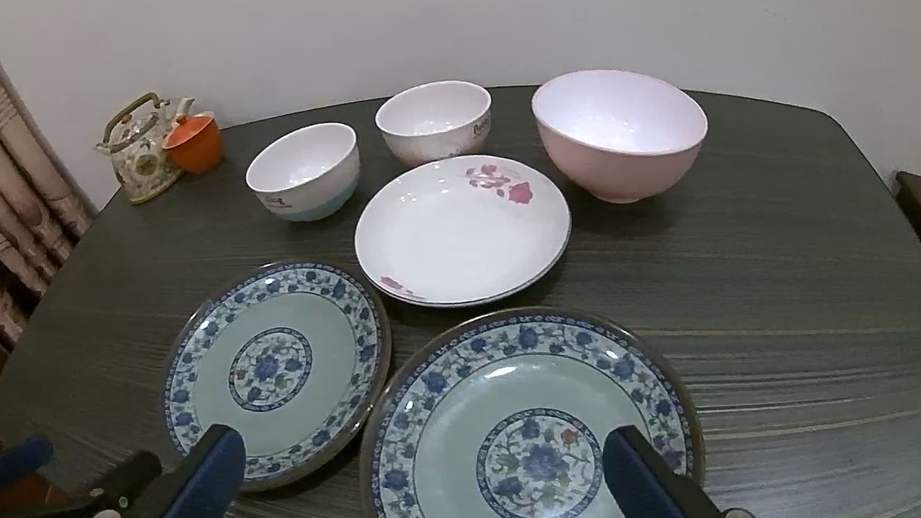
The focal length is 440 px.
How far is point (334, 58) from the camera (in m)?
0.547
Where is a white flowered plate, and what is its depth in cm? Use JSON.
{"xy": [463, 231], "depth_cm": 37.4}
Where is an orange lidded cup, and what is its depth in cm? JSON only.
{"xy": [193, 142], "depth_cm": 52.0}
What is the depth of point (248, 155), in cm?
57.6
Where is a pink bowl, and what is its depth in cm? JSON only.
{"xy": [618, 134], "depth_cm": 37.3}
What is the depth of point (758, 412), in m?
0.223
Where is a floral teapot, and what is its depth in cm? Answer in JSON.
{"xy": [143, 148], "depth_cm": 52.8}
